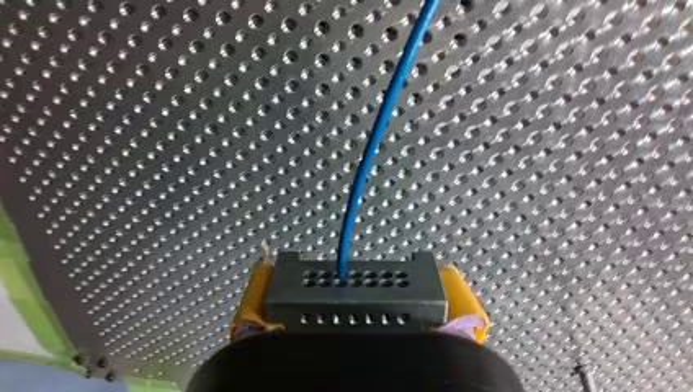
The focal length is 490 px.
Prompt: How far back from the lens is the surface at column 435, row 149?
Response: roughly 34 centimetres

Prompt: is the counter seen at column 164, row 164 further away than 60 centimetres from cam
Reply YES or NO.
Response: NO

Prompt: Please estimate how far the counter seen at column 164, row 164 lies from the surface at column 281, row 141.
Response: roughly 10 centimetres

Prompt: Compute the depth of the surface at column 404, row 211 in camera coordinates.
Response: roughly 38 centimetres

